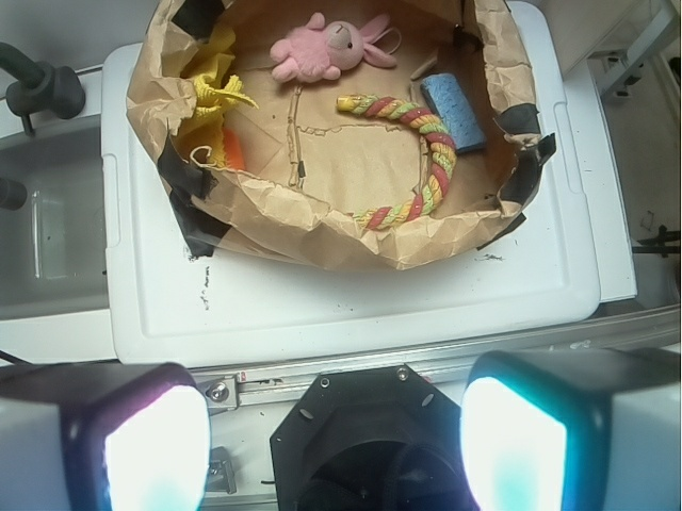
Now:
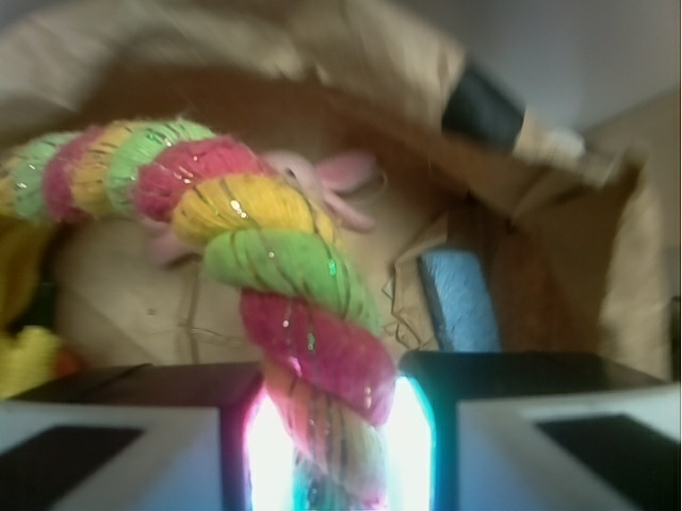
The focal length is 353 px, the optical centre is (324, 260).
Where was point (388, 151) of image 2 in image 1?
[398, 17]
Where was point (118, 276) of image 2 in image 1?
[257, 98]
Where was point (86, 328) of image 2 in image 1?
[241, 125]
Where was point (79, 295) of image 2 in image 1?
[237, 109]
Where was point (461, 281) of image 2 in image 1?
[449, 86]
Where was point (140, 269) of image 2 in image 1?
[267, 95]
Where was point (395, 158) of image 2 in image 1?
[404, 22]
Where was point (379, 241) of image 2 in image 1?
[400, 74]
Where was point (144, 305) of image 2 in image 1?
[270, 112]
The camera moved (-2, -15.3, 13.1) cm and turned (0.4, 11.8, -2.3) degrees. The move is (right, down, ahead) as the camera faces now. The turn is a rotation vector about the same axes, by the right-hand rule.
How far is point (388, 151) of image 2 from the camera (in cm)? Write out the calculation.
Same point in image 1: (398, 17)
Lens distortion: too large to triangulate
Depth by eye ≈ 16.9 cm
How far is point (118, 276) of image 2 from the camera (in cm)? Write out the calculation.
Same point in image 1: (257, 98)
Lens distortion: small
Corrected for the turn = (257, 98) rotated by (-0.4, -11.8, 2.3) degrees = (185, 87)
Parallax in y = 87 - 276 = -189 px
Pixels from centre = 87 - 260 = -173 px
Depth = (focal length * move down - pixels from centre * move ahead) / parallax = (353 * (-15.3) - (-173) * 13.1) / (-189) = (-5400.9 - (-2266.3)) / (-189) = -3134.6 / (-189) = 16.6 cm
